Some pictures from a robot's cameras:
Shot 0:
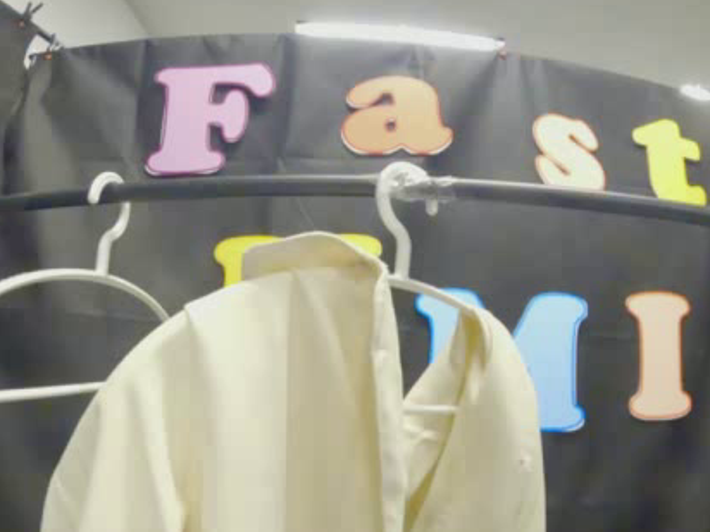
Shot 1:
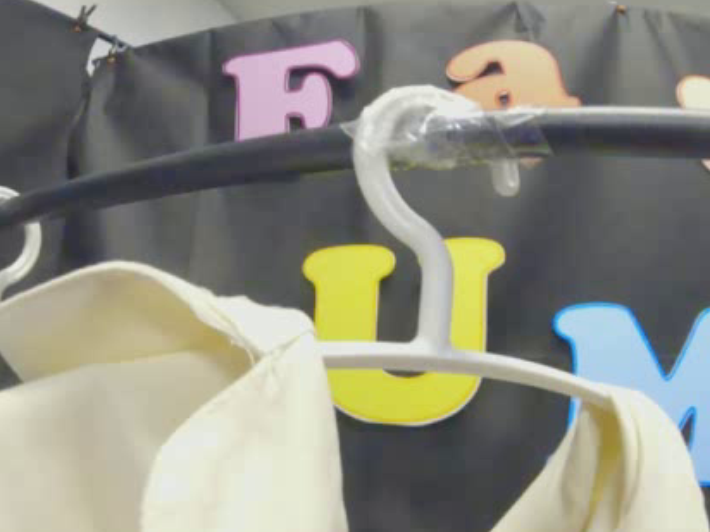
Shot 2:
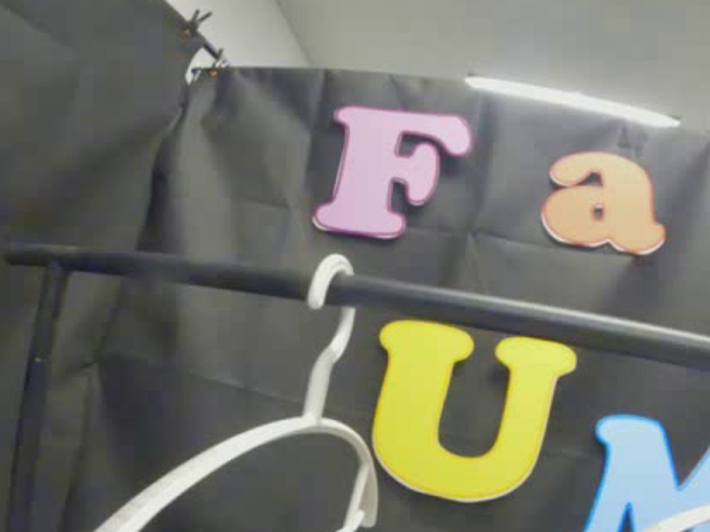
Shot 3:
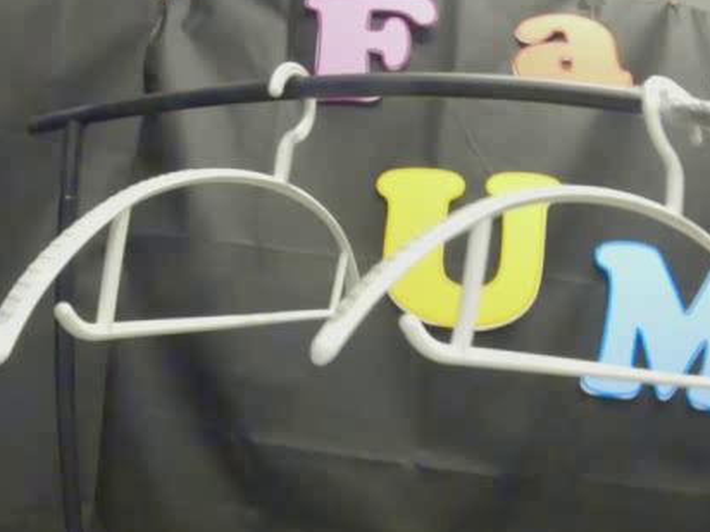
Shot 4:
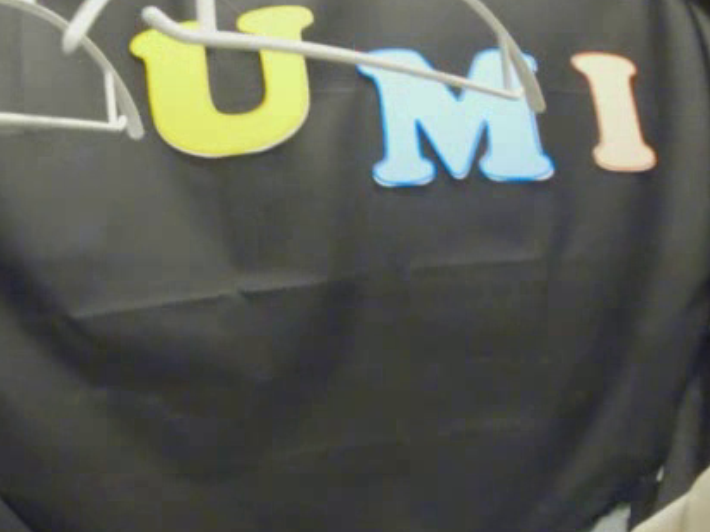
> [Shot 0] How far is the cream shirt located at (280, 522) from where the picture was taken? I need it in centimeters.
Close to 28.1 cm.
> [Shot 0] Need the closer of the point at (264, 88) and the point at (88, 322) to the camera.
the point at (88, 322)
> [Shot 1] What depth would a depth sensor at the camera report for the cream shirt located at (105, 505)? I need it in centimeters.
I'd estimate 11.7 cm.
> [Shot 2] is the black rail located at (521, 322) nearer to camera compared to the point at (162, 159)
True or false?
true
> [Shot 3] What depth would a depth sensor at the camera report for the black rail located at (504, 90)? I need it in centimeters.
31.0 cm or so.
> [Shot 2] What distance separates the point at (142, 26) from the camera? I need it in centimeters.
It's about 108.0 cm away.
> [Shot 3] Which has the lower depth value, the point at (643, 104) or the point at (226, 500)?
The point at (643, 104) sits closer.
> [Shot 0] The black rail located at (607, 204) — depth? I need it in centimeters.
Maybe 40.3 cm.
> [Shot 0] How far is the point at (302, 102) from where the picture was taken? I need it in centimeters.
The point at (302, 102) sits about 124.2 cm away.
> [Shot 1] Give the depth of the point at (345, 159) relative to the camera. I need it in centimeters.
17.3 cm from the camera.
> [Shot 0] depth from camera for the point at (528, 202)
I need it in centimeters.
Somewhere near 40.3 cm.
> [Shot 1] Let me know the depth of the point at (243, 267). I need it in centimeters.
I'd estimate 97.3 cm.
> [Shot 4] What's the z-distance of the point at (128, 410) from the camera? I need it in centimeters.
Looks like 92.5 cm.
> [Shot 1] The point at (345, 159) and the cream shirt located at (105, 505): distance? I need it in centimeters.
Estimated: 13.5 cm.
